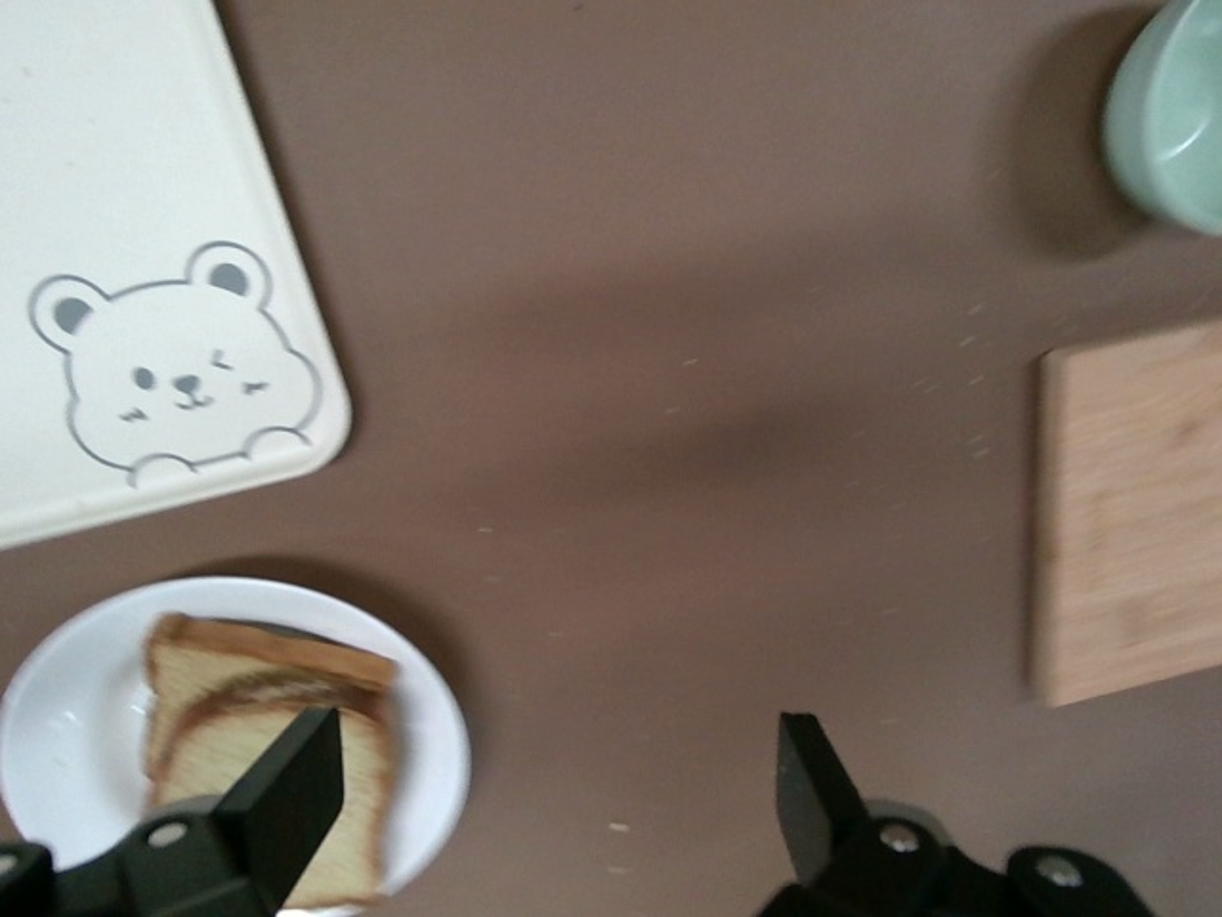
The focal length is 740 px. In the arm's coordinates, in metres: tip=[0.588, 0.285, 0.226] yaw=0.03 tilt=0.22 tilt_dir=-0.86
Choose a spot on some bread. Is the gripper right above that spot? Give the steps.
Bread: at (231, 682)
Spot straight below the gripper: (528, 452)
Gap right in the picture: about -0.149 m
Gap up in the picture: about -0.099 m
Picture right, in the arm's axes = (cos(yaw), sin(yaw)) = (cos(0.03), sin(0.03)) = (1.000, 0.030)
Picture up, in the arm's axes = (-sin(yaw), cos(yaw)) = (-0.030, 1.000)
Move = gap right * picture right + gap up * picture up = -0.149 * (1.000, 0.030) + (-0.099) * (-0.030, 1.000) = (-0.146, -0.103) m
Target = tip + move = (0.588, 0.285) + (-0.146, -0.103) = (0.442, 0.182) m
Length of the move = sqrt((-0.146)^2 + (-0.103)^2) = 0.179 m
Lined up (within 0.02 m)? 0.179 >= 0.02, so no
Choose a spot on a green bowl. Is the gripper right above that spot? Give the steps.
Green bowl: at (1165, 104)
Spot straight below the gripper: (528, 452)
Gap right in the picture: about 0.319 m
Gap up in the picture: about 0.169 m
Picture right, in the arm's axes = (cos(yaw), sin(yaw)) = (cos(0.03), sin(0.03)) = (1.000, 0.030)
Picture up, in the arm's axes = (-sin(yaw), cos(yaw)) = (-0.030, 1.000)
Move = gap right * picture right + gap up * picture up = 0.319 * (1.000, 0.030) + 0.169 * (-0.030, 1.000) = (0.314, 0.179) m
Target = tip + move = (0.588, 0.285) + (0.314, 0.179) = (0.902, 0.464) m
Length of the move = sqrt(0.314^2 + 0.179^2) = 0.361 m
Lined up (within 0.02 m)? 0.361 >= 0.02, so no
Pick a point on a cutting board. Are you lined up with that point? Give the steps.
Cutting board: at (1131, 444)
Spot straight below the gripper: (528, 452)
Gap right in the picture: about 0.347 m
Gap up in the picture: about -0.009 m
Picture right, in the arm's axes = (cos(yaw), sin(yaw)) = (cos(0.03), sin(0.03)) = (1.000, 0.030)
Picture up, in the arm's axes = (-sin(yaw), cos(yaw)) = (-0.030, 1.000)
Move = gap right * picture right + gap up * picture up = 0.347 * (1.000, 0.030) + (-0.009) * (-0.030, 1.000) = (0.347, 0.001) m
Target = tip + move = (0.588, 0.285) + (0.347, 0.001) = (0.935, 0.286) m
Length of the move = sqrt(0.347^2 + 0.001^2) = 0.347 m
Lined up (within 0.02 m)? 0.347 >= 0.02, so no
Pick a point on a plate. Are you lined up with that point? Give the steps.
Plate: at (73, 707)
Spot straight below the gripper: (528, 452)
Gap right in the picture: about -0.230 m
Gap up in the picture: about -0.113 m
Picture right, in the arm's axes = (cos(yaw), sin(yaw)) = (cos(0.03), sin(0.03)) = (1.000, 0.030)
Picture up, in the arm's axes = (-sin(yaw), cos(yaw)) = (-0.030, 1.000)
Move = gap right * picture right + gap up * picture up = -0.230 * (1.000, 0.030) + (-0.113) * (-0.030, 1.000) = (-0.227, -0.120) m
Target = tip + move = (0.588, 0.285) + (-0.227, -0.120) = (0.361, 0.165) m
Length of the move = sqrt((-0.227)^2 + (-0.120)^2) = 0.257 m
Lined up (within 0.02 m)? 0.257 >= 0.02, so no
